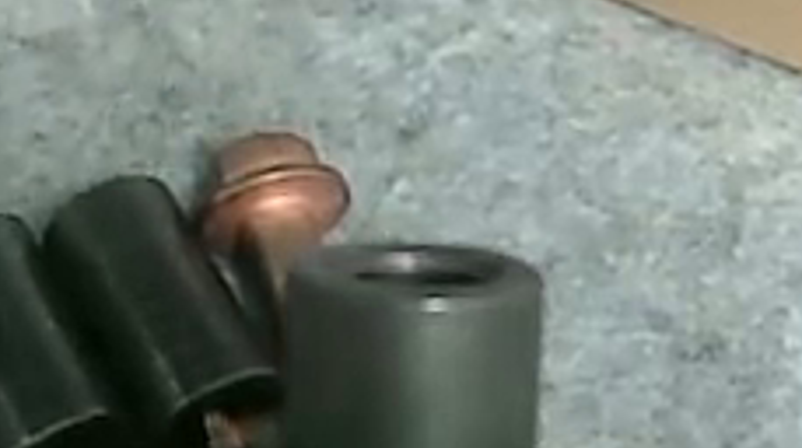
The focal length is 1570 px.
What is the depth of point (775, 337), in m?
0.208
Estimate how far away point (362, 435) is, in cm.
11.3
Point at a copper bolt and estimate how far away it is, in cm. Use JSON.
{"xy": [271, 208], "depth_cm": 20.0}
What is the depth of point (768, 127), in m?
0.228
